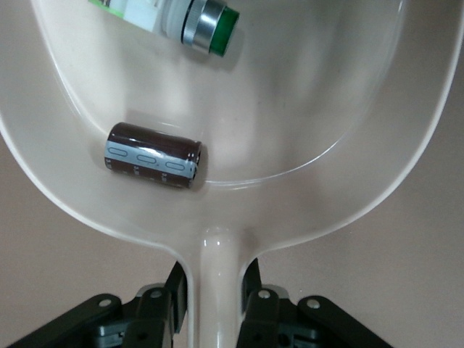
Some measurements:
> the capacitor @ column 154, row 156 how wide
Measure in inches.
about 1.2 inches
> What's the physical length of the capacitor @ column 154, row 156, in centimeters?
about 5.8 centimeters
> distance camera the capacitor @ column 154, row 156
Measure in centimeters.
about 17.8 centimeters
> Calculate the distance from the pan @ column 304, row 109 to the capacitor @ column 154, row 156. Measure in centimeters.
about 10.4 centimeters
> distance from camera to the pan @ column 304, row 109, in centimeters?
about 18.8 centimeters
